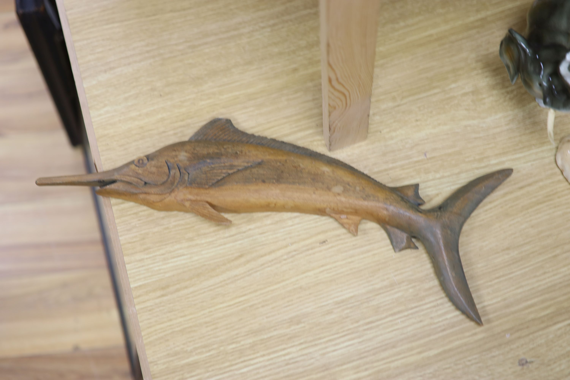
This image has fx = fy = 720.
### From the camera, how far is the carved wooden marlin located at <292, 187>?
71.3 cm

